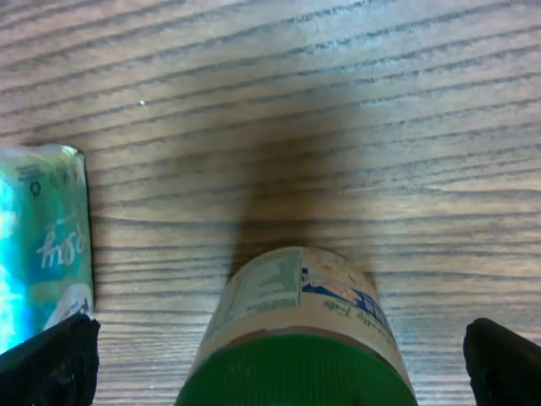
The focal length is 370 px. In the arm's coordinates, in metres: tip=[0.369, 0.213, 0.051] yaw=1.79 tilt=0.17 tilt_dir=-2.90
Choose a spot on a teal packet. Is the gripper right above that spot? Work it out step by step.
Teal packet: at (12, 249)
Going straight down, the gripper lands at: (290, 335)
Gap right in the picture: about -0.080 m
Gap up in the picture: about 0.018 m
Picture right, in the arm's axes = (cos(yaw), sin(yaw)) = (cos(1.79), sin(1.79)) = (-0.217, 0.976)
Picture up, in the arm's axes = (-sin(yaw), cos(yaw)) = (-0.976, -0.217)
Move = gap right * picture right + gap up * picture up = -0.080 * (-0.217, 0.976) + 0.018 * (-0.976, -0.217) = (0.000, -0.082) m
Target = tip + move = (0.369, 0.213) + (0.000, -0.082) = (0.369, 0.131) m
Length of the move = sqrt(0.000^2 + (-0.082)^2) = 0.082 m
Lined up (within 0.02 m)? 0.082 >= 0.02, so no
